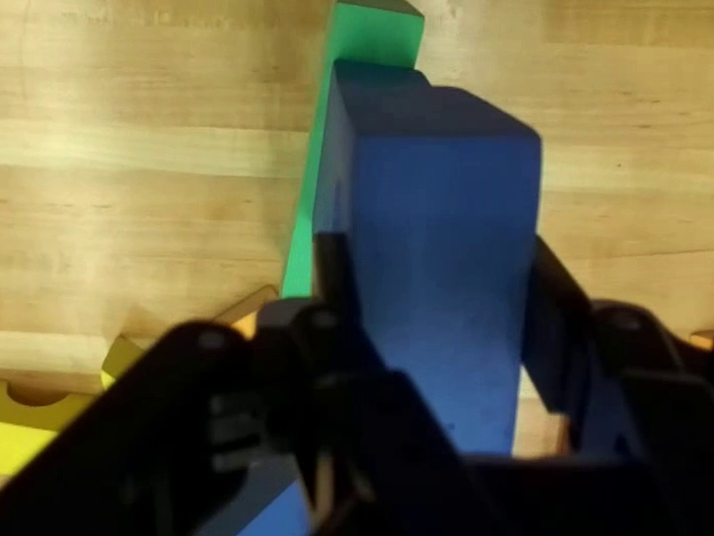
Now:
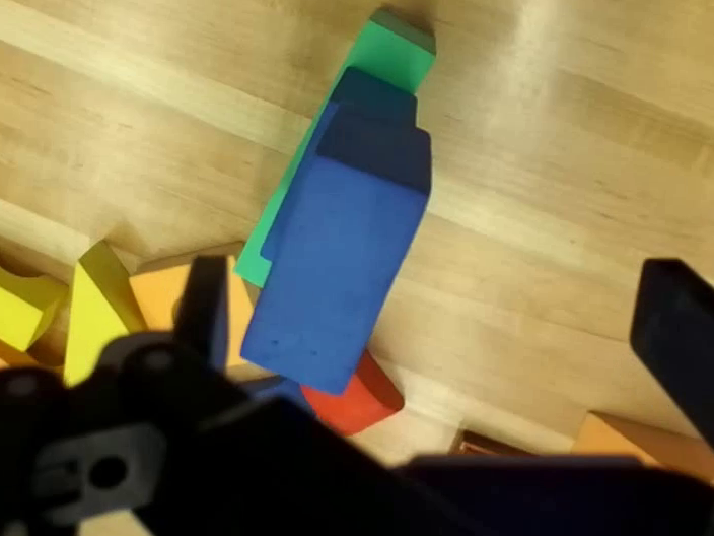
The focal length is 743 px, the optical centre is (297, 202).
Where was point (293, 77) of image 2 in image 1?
[266, 94]
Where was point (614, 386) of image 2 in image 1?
[709, 299]
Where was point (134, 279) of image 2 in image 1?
hidden
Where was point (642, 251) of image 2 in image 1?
[693, 149]
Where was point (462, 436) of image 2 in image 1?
hidden
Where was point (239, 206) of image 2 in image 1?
[253, 249]
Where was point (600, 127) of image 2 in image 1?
[609, 35]
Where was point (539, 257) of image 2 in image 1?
[587, 194]
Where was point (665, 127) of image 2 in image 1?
[678, 12]
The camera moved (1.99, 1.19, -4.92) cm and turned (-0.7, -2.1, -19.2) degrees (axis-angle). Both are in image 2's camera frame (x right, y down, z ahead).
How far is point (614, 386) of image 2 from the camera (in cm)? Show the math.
In image 1: (709, 299)
Lens distortion: small
Corrected for the turn = (709, 299) rotated by (0.7, 2.1, 19.2) degrees = (689, 429)
Parallax in x = 689 - 614 = 75 px
Pixels from centre = 689 - 297 = 392 px
Depth = (focal length * move right - pixels from centre * move ahead) / parallax = (743 * 1.99 - 392 * (-4.92)) / 75 = (1478.57 - (-1928.64)) / 75 = 3407.21 / 75 = 45.4 cm
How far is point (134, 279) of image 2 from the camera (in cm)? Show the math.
In image 1: hidden, so can't triangulate
Estimated depth ≈ 47.1 cm
